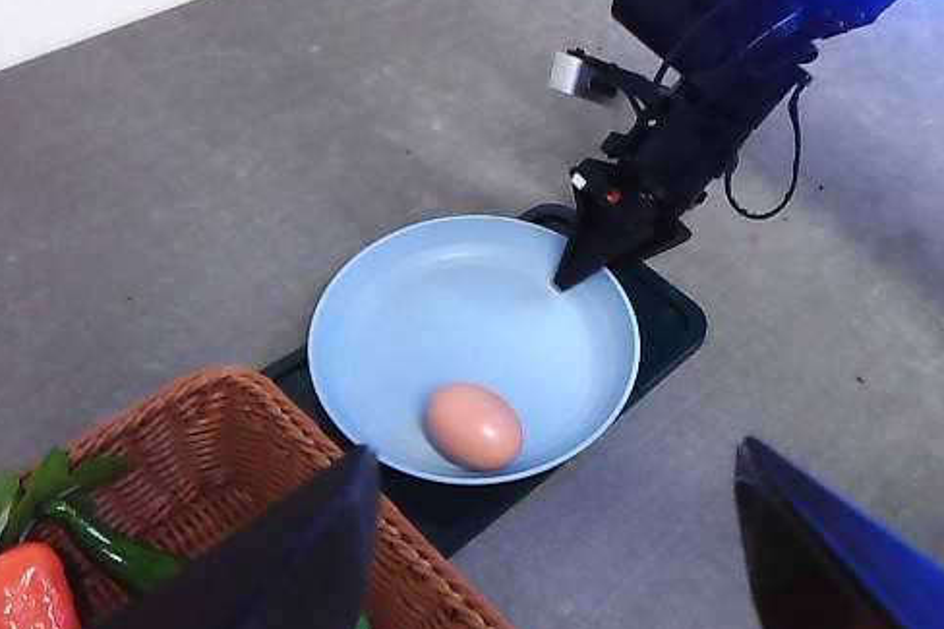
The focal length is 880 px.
Tell me the width of the pinkish-brown egg at (472, 424) in the real world. In reality, the pinkish-brown egg at (472, 424) is 2.4 in wide.
Can you tell how far the light-blue plate at (451, 314) is from the camera? The light-blue plate at (451, 314) has a depth from the camera of 23.2 in.
Pick the farther one: the wicker basket at (180, 449) or the flat black tray at (672, 322). Of the pair the wicker basket at (180, 449) and the flat black tray at (672, 322), the one farther out is the flat black tray.
Estimate the distance from the camera to the orange carrot at (24, 604). The camera's distance to the orange carrot at (24, 604) comes out to 14.9 in.
